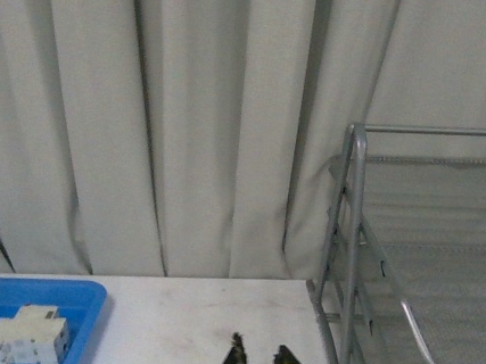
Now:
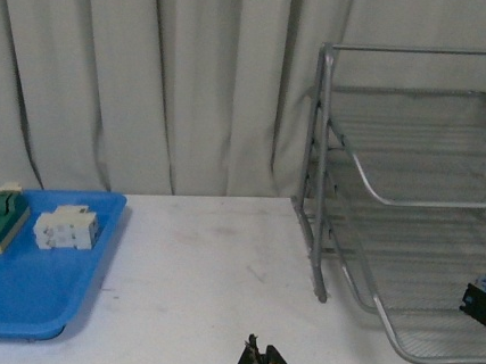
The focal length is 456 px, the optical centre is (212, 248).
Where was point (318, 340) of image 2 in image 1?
out of view
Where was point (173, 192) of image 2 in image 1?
[166, 274]
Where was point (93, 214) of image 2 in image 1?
[62, 320]
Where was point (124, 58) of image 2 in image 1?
[101, 128]
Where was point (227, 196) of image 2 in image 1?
[229, 278]
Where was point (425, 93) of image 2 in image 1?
[473, 166]
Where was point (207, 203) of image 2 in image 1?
[206, 288]
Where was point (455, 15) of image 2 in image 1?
out of view
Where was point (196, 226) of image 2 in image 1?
[191, 326]
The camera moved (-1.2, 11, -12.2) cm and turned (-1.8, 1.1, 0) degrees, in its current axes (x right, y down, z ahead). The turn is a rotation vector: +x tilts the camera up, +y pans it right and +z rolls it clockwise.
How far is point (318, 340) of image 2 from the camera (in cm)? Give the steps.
Same point in image 1: out of view, so can't triangulate
Estimated depth: about 46.9 cm
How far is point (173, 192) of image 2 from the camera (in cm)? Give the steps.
Same point in image 1: (166, 274)
Lens distortion: small
Without the rotation = (166, 274) rotated by (1.8, -1.1, 0) degrees = (157, 260)
Shift in y = 260 - 192 = 68 px
Pixels from centre = 260 - 248 = 12 px
Depth = (focal length * move down - pixels from centre * move ahead) / shift = (456 * 11 - 12 * (-12.2)) / 68 = (5016 - (-146.4)) / 68 = 5162.4 / 68 = 75.9 cm
